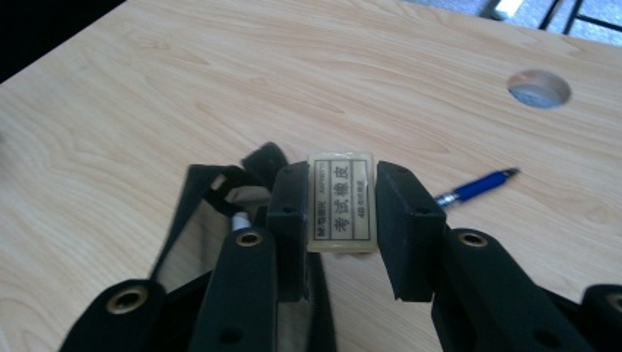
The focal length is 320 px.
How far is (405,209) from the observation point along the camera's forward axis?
0.08 metres

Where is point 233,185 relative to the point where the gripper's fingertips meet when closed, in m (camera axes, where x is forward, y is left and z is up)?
(0.129, 0.067, -0.001)

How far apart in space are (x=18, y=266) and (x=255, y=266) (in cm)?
30.1

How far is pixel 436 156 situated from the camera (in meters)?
0.26

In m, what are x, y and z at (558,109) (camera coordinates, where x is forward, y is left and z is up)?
(0.267, -0.209, 0.056)

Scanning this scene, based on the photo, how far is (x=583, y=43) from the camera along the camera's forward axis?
0.30 meters

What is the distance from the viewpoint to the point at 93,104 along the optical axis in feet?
1.17

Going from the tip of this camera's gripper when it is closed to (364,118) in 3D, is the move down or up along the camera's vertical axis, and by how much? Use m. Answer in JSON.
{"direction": "up", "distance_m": 0.059}

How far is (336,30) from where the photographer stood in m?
0.37

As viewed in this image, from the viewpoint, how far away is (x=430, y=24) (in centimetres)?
35.2

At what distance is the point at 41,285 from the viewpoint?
243 mm

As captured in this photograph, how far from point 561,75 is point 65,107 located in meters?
0.51

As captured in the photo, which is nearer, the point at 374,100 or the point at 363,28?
the point at 374,100

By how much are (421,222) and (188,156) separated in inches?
10.31

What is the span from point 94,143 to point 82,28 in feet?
0.94

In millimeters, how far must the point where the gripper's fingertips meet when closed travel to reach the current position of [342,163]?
12

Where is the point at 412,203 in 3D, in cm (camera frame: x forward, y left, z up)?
(7.9, -2.5, -0.7)

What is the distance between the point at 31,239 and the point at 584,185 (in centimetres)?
43.8

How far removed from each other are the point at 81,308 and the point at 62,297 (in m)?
0.02

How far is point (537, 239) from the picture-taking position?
0.695ft

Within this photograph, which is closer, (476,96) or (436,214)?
(436,214)

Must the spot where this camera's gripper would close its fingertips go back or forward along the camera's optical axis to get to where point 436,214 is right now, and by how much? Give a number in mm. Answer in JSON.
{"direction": "back", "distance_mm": 38}

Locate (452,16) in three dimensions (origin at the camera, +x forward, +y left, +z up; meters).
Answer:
(0.354, -0.159, 0.177)

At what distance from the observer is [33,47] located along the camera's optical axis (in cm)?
46.6

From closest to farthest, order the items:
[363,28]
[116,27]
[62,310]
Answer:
[62,310], [363,28], [116,27]

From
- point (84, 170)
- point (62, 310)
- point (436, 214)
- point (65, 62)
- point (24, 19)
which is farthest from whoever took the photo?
point (24, 19)

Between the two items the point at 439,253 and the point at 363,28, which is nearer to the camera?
the point at 439,253
